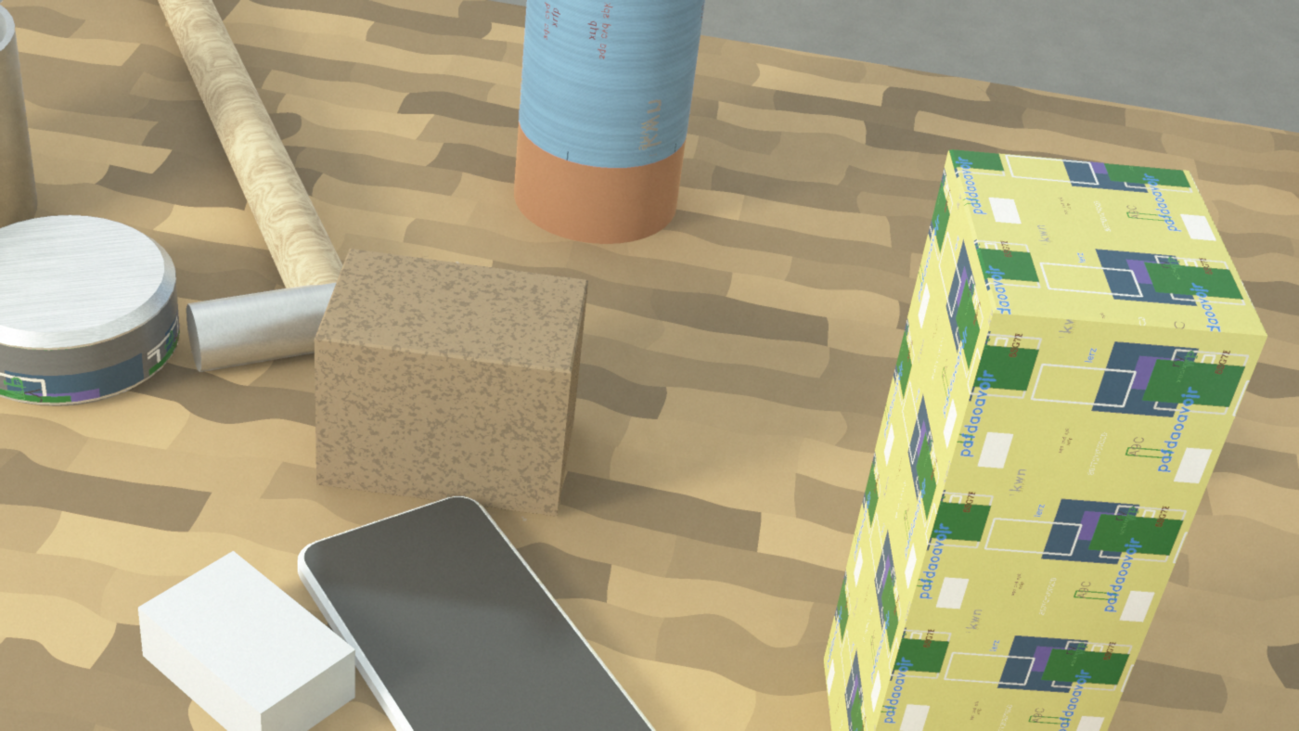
The actual distance between the box at 448,380 and the hammer at 269,203 is close to 7.0 in.
The picture puts the block at 247,650 at a depth of 21.3 in.
From the lens, the box at 448,380 is about 23.7 in away.
In terms of distance to the camera, between the spot at 881,545 and the hammer at 269,203 the larger belongs to the hammer at 269,203.
